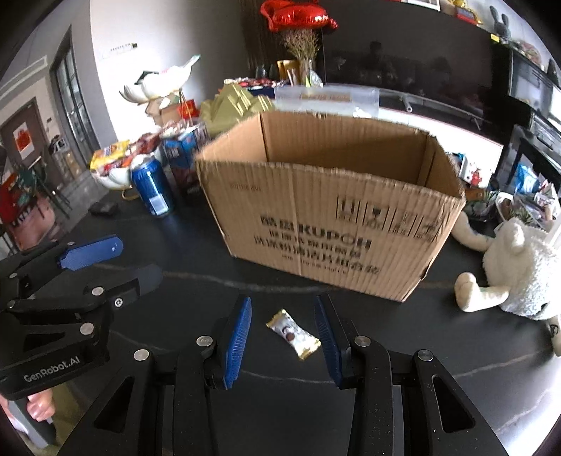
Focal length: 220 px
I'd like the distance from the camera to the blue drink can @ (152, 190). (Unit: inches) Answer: 13.5 in
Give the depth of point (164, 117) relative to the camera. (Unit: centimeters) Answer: 180.5 cm
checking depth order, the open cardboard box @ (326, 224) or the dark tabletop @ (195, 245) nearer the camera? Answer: The open cardboard box
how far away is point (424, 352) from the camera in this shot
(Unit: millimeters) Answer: 61 mm
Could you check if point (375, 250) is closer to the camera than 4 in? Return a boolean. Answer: False
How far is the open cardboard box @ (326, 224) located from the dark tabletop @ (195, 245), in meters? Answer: 0.222 m
